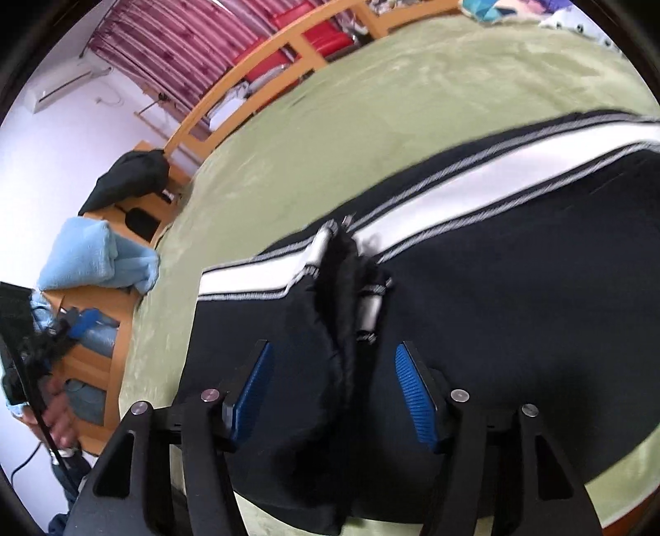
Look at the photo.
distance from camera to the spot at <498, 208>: 13.4 centimeters
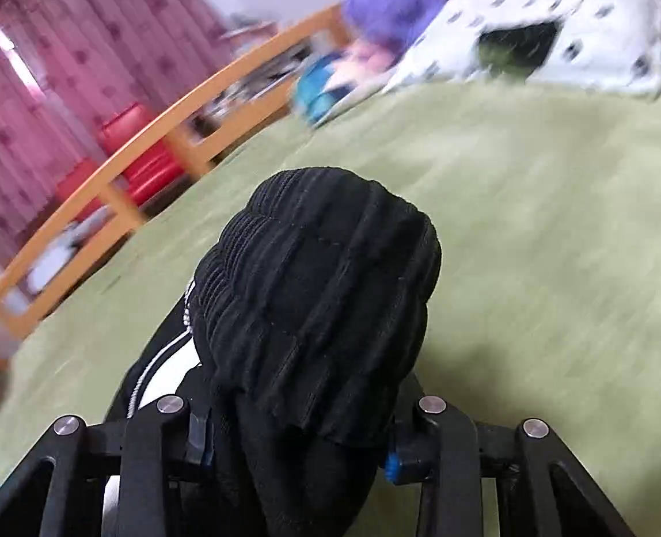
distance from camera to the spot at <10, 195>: 167.9 centimeters
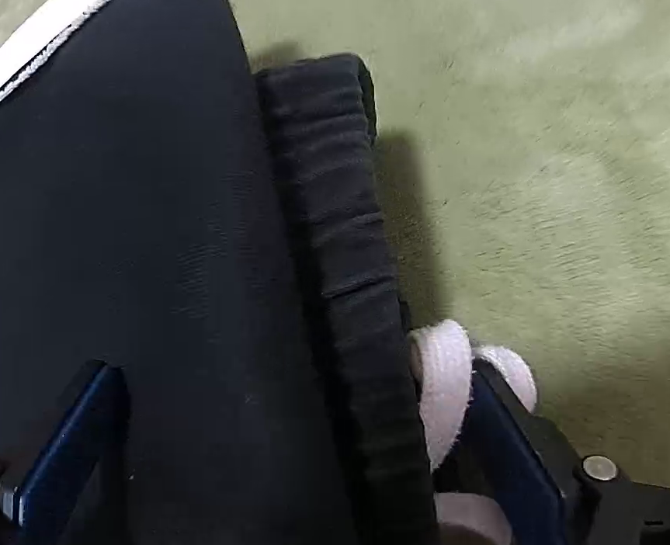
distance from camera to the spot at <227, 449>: 8.7 centimeters
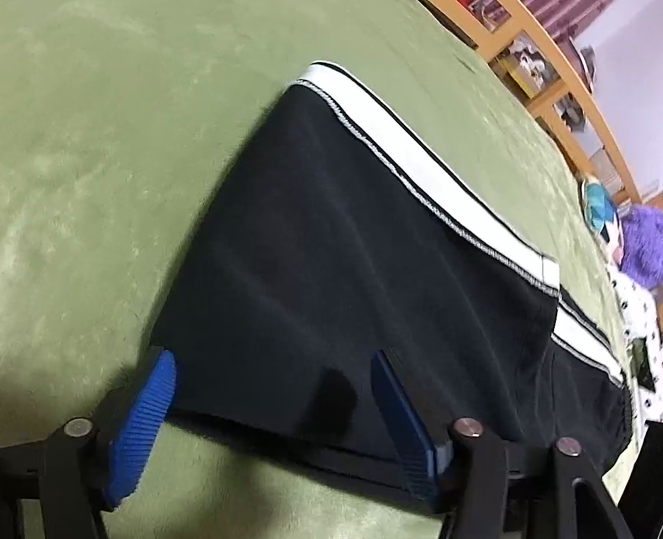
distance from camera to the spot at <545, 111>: 103.7 centimeters
